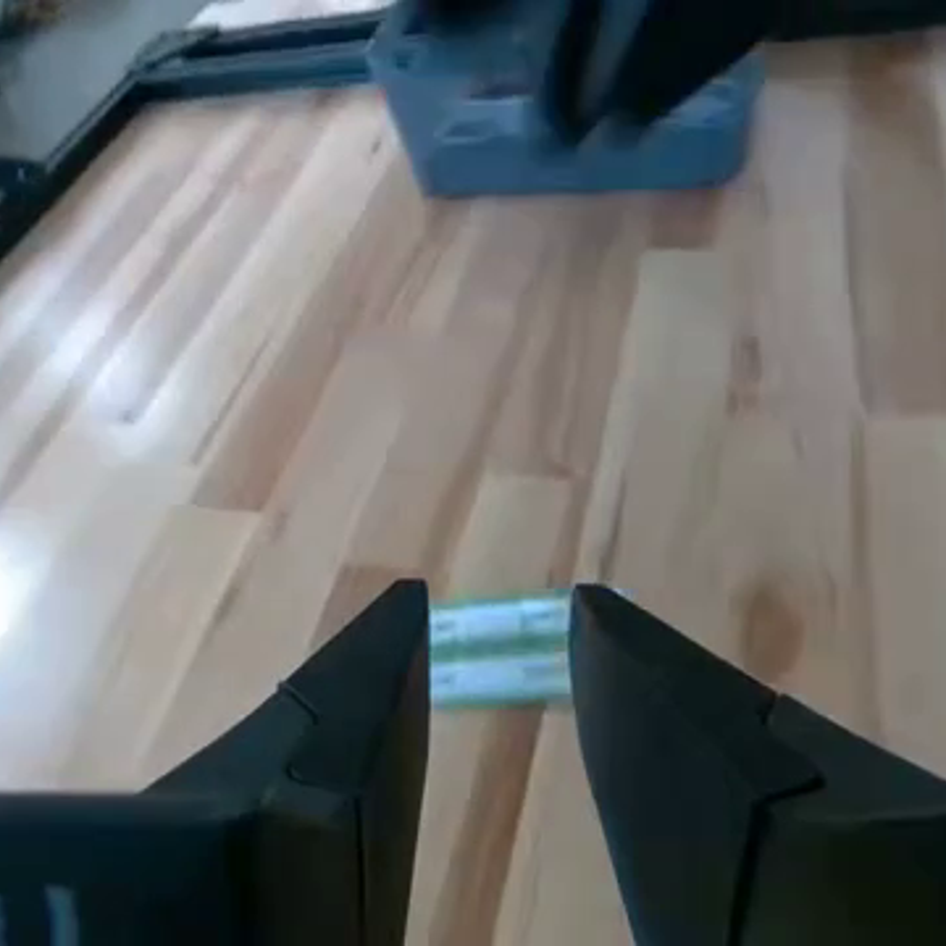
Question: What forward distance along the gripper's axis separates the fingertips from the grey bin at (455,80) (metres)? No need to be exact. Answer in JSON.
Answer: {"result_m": 0.40}

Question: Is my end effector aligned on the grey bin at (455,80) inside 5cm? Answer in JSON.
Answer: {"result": false}

